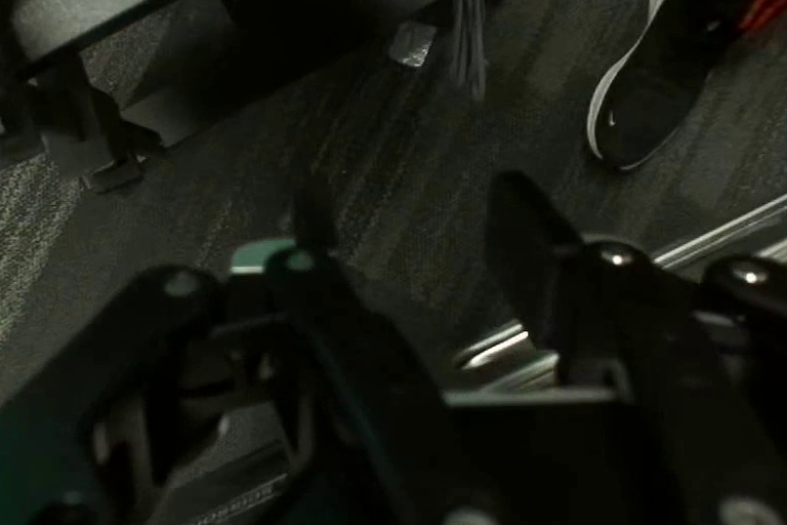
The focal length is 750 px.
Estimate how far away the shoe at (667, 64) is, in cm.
105.0
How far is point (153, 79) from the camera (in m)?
1.12
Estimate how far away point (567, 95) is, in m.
1.11
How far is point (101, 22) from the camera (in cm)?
32.2
